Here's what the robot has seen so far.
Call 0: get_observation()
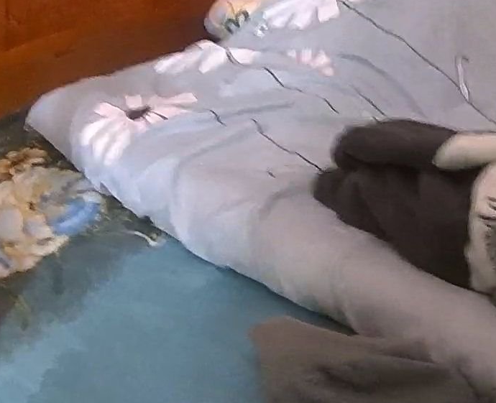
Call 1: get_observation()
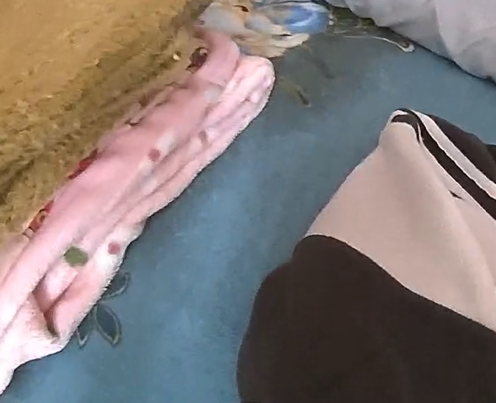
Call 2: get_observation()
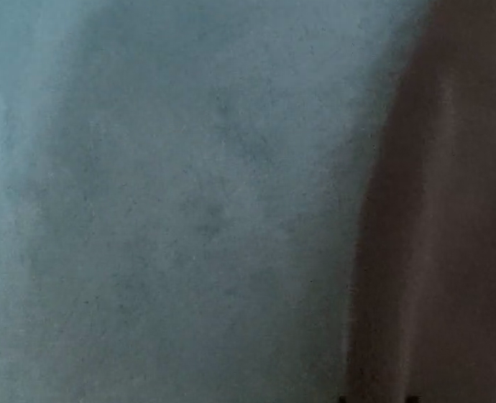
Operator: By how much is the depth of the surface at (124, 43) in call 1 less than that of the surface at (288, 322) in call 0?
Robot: 9.1 cm
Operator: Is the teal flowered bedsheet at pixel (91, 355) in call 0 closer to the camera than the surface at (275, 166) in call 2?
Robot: no
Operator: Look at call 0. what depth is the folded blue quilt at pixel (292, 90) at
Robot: 57.5 cm
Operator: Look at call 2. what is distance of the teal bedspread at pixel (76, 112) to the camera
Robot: 15.4 cm
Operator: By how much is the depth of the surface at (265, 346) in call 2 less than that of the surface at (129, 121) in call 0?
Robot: 32.1 cm
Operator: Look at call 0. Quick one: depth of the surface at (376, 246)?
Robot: 34.6 cm
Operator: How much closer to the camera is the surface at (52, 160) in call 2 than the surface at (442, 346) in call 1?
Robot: 3.3 cm
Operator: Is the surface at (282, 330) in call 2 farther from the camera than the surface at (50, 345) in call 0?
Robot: no
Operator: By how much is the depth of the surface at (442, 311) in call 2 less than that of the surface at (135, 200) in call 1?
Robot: 11.9 cm
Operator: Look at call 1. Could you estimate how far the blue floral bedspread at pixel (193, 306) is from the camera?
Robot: 24.2 cm
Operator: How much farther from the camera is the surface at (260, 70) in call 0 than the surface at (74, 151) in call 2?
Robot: 46.3 cm
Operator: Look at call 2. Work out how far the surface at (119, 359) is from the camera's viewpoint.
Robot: 16.0 cm
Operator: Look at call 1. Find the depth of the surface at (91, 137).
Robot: 21.9 cm
